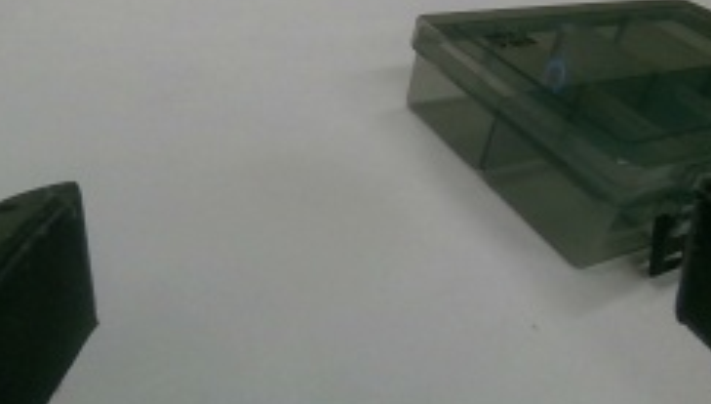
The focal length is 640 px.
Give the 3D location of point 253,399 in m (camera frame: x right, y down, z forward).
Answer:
(-0.029, 0.056, 0.181)

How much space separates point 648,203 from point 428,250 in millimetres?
78

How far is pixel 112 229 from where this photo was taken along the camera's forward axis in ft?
0.727

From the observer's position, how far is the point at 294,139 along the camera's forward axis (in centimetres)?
28.3

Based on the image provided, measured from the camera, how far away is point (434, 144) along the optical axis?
29.8 cm

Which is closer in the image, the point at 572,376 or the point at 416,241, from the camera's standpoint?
the point at 572,376

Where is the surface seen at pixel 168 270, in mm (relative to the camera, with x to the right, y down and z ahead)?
(-63, 23, 212)

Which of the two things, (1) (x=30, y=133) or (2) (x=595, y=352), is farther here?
(1) (x=30, y=133)

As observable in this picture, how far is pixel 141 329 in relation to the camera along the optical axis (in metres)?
0.192

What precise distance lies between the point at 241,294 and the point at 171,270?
26 mm

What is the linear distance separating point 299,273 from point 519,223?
0.097m

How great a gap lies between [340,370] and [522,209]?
11.2cm

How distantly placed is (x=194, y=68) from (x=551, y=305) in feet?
0.664

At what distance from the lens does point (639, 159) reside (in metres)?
0.222

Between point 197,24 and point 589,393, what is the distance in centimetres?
27.4

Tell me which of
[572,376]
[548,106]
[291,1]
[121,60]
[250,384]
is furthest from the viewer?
[291,1]

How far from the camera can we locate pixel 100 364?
18.0cm

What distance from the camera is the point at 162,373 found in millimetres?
183

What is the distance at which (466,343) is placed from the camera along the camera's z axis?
211 mm

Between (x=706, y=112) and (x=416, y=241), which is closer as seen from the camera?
(x=416, y=241)

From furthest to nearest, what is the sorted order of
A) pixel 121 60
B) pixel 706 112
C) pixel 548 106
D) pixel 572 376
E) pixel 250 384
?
pixel 121 60 > pixel 706 112 > pixel 548 106 > pixel 572 376 > pixel 250 384

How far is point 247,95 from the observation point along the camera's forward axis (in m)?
0.306

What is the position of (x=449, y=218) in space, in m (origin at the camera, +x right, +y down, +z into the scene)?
(0.037, 0.006, 0.258)
